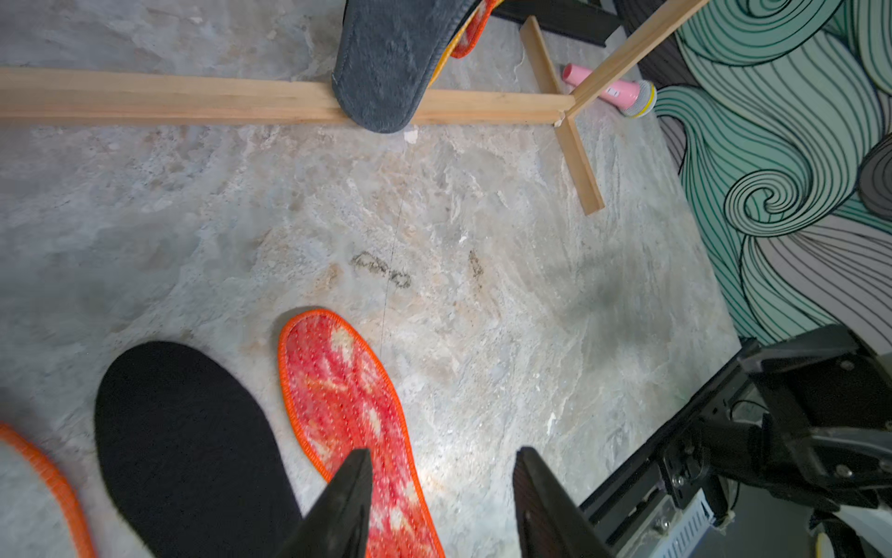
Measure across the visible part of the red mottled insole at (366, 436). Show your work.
Actual span ~ 7.2 cm
Endpoints: (308, 456), (405, 424)
Span in the image = sqrt((405 - 308)**2 + (456 - 424)**2) = 102 px
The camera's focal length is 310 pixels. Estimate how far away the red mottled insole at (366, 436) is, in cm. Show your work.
Distance from the camera = focal length * actual span / span in the image = 310 * 7.2 / 102 = 21.9 cm
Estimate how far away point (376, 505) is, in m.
0.231
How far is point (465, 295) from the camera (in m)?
0.314
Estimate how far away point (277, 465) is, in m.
0.209
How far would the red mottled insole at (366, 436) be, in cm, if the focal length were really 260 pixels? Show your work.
Distance from the camera = focal length * actual span / span in the image = 260 * 7.2 / 102 = 18.4 cm
